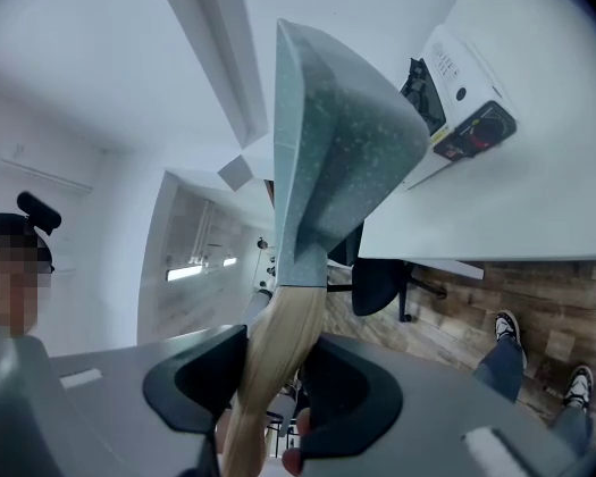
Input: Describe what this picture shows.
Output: A tilted wide-angle view of a white-walled room with a wooden floor shows a gripper holding a speckled grey-green utensil near a white table with a boxy white device on it, with a dark chair and people nearby.
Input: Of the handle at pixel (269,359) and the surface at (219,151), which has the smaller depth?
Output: handle at pixel (269,359)
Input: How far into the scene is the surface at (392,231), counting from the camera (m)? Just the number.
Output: 0.458
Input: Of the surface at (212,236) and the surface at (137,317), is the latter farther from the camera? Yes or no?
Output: No
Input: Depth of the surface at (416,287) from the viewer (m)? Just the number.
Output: 1.134
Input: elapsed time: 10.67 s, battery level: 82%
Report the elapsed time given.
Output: 10.67 s
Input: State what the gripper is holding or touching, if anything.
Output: The gripper is holding a utensil by its light wooden handle.
